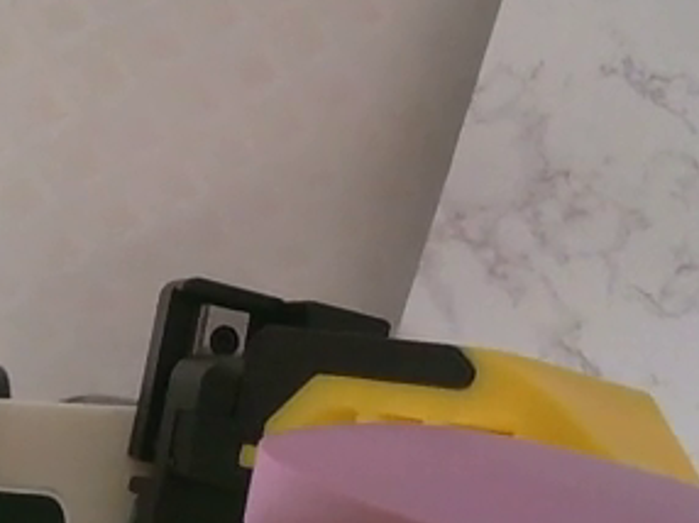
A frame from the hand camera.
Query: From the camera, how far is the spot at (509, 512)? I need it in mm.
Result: 78
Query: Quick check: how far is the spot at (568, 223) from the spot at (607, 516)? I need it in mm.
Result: 544
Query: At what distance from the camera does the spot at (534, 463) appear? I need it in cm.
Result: 9.4
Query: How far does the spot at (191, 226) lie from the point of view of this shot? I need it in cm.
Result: 73.6
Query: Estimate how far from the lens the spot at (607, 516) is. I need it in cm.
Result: 7.8
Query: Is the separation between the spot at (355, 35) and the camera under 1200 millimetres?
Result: Yes.
